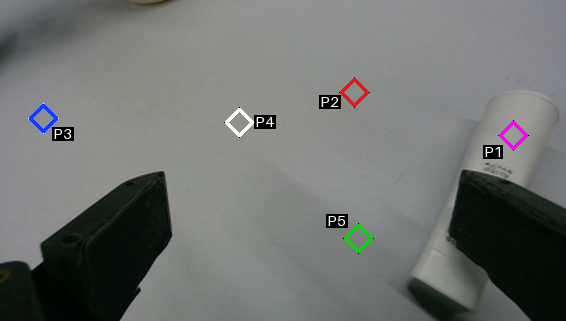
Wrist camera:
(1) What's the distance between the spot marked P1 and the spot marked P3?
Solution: approximately 29.2 cm
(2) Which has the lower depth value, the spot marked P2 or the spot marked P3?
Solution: the spot marked P2
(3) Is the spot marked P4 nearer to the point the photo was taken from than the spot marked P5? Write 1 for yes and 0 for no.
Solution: 0
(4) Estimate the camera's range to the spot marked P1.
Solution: approximately 10.8 cm
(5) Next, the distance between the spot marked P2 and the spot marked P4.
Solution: approximately 6.8 cm
